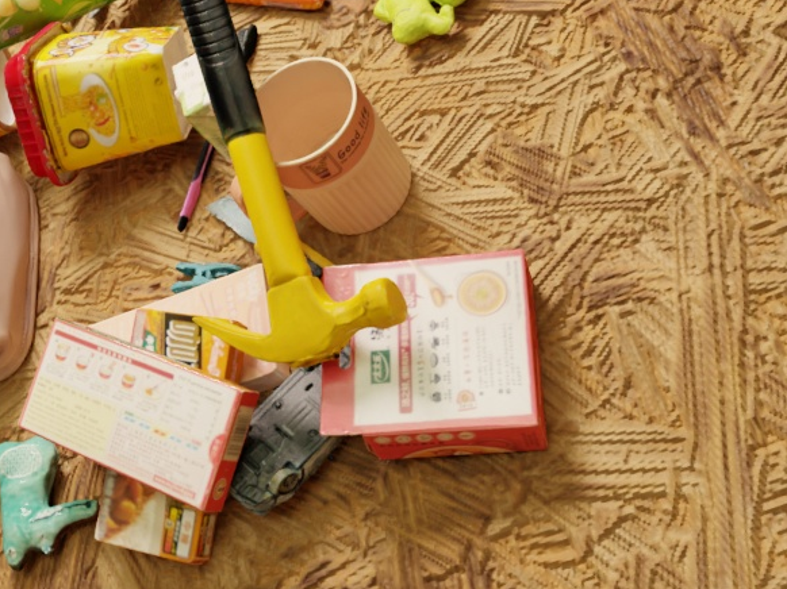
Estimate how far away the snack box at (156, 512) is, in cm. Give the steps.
Edge pixels: (189, 317), (147, 554)
Physical size ≈ 15.8 cm
Size in the image = √((189 − 147)² + (554 − 317)²) = 241 px
Focal length ≈ 1240 px
Distance from the camera = focal length × physical size ÷ size in the image = 1240 × 15.8 ÷ 241 = 81.3 cm
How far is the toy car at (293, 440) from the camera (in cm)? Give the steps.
Edge pixels: (320, 367), (251, 511)
Physical size ≈ 10.1 cm
Size in the image = √((320 − 251)² + (511 − 367)²) = 160 px
Distance from the camera = focal length × physical size ÷ size in the image = 1240 × 10.1 ÷ 160 = 78.3 cm
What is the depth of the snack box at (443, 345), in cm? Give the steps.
Edge pixels: (321, 368), (540, 368)
Physical size ≈ 13.3 cm
Size in the image = 540 − 321 = 219 px
Distance from the camera = focal length × physical size ÷ size in the image = 1240 × 13.3 ÷ 219 = 75.3 cm
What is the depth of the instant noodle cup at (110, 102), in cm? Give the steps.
Edge pixels: (9, 102), (178, 102)
Physical size ≈ 13.2 cm
Size in the image = 178 − 9 = 169 px
Distance from the camera = focal length × physical size ÷ size in the image = 1240 × 13.2 ÷ 169 = 96.9 cm
